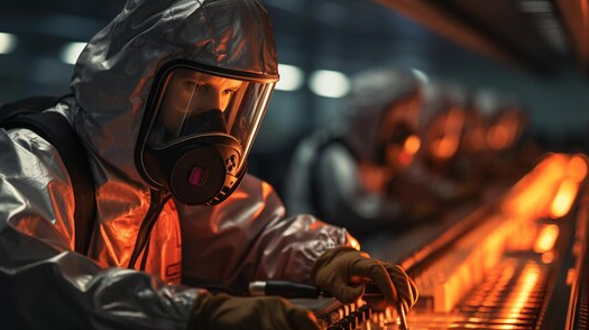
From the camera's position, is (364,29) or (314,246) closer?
(314,246)

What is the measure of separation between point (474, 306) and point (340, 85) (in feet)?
35.3

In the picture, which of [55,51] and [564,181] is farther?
[564,181]

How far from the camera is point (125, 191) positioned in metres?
2.13

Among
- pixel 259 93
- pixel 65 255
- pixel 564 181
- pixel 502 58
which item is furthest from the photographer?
pixel 502 58

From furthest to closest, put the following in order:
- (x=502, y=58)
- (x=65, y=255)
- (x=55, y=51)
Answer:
(x=502, y=58) > (x=55, y=51) > (x=65, y=255)

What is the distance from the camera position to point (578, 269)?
9.07 ft

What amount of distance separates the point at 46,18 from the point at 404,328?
13.8ft

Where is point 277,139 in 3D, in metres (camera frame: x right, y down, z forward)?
(-0.20, -0.30, 10.89)

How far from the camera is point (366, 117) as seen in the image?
6.30 meters

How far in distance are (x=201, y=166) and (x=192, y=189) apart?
0.20 ft

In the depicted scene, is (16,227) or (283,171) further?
(283,171)

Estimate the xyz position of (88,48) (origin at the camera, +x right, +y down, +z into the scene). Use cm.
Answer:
(-48, -27, 214)

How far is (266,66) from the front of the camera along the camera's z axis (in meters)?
2.09

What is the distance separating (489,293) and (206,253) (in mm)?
813

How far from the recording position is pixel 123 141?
2039 millimetres

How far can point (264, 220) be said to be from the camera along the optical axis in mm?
2606

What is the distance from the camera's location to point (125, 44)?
2.05 m

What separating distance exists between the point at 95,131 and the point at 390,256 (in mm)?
1245

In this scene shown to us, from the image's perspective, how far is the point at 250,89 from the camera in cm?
215

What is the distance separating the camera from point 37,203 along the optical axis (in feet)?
5.98

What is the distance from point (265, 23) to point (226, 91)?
0.18 meters

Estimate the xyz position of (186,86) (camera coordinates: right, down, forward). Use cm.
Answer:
(-24, -17, 206)
